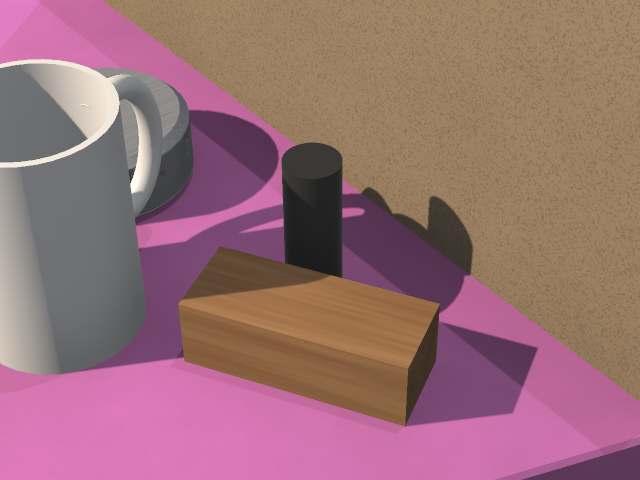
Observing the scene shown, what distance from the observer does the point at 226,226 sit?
57.4 cm

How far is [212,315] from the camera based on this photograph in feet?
1.59

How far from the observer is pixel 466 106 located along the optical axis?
1.643 feet

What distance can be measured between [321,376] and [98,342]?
9.1 centimetres

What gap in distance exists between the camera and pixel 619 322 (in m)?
0.48

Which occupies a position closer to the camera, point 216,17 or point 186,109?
point 186,109

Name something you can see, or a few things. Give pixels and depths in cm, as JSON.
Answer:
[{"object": "block", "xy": [310, 334], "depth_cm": 47.5}, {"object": "cylinder", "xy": [313, 207], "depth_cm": 50.6}]

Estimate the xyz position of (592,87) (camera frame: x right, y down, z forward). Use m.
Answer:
(0.094, -0.053, 0.440)

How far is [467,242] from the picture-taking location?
53.9cm

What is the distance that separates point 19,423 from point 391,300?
0.491 ft

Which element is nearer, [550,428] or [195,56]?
[550,428]

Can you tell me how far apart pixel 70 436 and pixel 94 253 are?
70 millimetres

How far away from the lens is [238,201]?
1.928 ft

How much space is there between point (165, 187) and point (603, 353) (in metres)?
0.21

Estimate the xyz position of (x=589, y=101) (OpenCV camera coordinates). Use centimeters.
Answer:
(9.4, -4.8, 44.4)

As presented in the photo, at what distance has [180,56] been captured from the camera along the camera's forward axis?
2.239 ft

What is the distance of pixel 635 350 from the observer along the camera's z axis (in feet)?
1.57

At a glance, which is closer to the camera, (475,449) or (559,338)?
(475,449)
